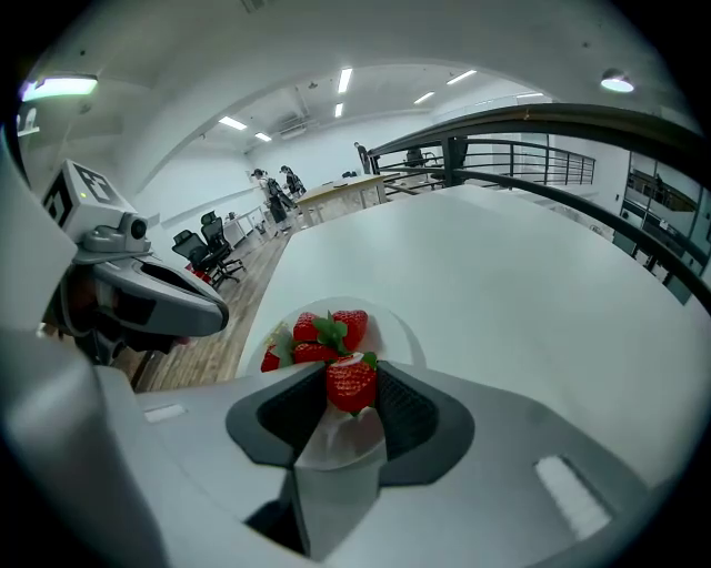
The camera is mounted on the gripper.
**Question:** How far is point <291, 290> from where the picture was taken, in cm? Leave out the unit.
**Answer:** 25.1

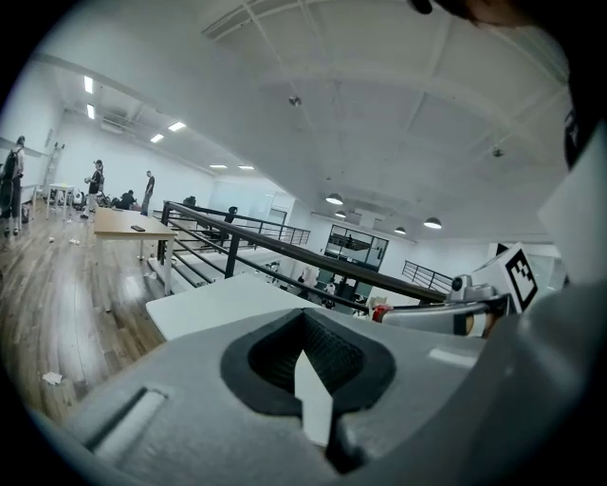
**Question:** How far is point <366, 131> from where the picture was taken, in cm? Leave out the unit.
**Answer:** 273.3

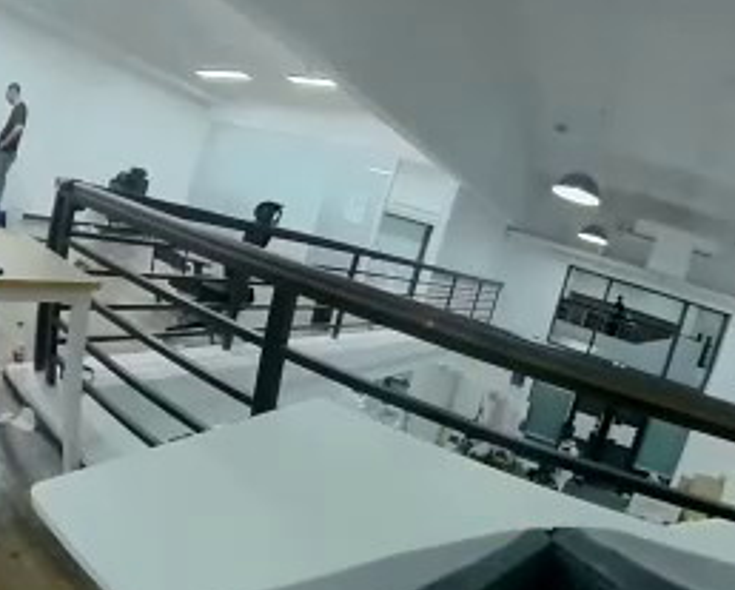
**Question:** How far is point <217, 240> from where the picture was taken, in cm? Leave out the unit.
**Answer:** 135.0

